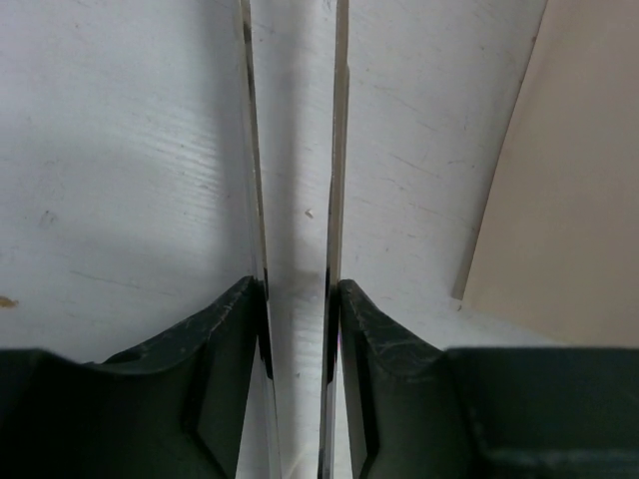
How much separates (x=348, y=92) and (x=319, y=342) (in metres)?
0.104

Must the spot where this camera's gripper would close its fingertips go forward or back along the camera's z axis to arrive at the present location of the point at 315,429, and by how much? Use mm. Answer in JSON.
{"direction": "forward", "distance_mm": 22}

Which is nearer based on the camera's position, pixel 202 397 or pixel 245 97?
pixel 202 397

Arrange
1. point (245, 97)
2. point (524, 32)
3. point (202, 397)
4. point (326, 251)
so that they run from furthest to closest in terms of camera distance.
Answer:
point (524, 32), point (326, 251), point (245, 97), point (202, 397)

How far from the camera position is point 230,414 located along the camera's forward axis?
0.103 metres

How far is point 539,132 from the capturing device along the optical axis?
17.4 centimetres

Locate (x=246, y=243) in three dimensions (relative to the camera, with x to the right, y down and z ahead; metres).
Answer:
(-0.025, 0.000, 0.149)

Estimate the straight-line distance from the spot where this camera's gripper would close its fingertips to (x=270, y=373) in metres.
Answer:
0.040

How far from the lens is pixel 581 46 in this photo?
16.5 centimetres

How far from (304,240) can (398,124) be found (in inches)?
2.57

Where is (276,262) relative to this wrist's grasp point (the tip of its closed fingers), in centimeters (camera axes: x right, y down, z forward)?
(-0.9, -0.9, 0.5)

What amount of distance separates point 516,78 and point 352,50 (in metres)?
0.092

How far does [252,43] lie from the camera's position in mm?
140

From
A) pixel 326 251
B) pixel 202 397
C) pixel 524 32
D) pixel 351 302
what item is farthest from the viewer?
pixel 524 32

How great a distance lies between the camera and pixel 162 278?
0.139 metres

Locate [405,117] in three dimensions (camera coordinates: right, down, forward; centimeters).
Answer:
(4.1, -5.5, 16.9)

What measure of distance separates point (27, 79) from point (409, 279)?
0.160m

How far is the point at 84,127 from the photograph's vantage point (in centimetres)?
12.4

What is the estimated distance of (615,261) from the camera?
0.136 meters

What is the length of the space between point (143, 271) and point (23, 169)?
48mm

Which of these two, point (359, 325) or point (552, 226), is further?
point (552, 226)

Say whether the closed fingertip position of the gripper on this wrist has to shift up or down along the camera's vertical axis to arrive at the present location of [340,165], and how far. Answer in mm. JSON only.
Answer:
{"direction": "up", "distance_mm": 49}

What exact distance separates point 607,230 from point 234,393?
0.459 ft

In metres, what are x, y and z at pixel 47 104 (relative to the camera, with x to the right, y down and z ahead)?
(-0.082, -0.043, 0.119)

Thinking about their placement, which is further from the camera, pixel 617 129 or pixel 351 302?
pixel 617 129

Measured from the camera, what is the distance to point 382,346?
0.082 meters

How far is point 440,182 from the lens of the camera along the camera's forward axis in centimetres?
18.1
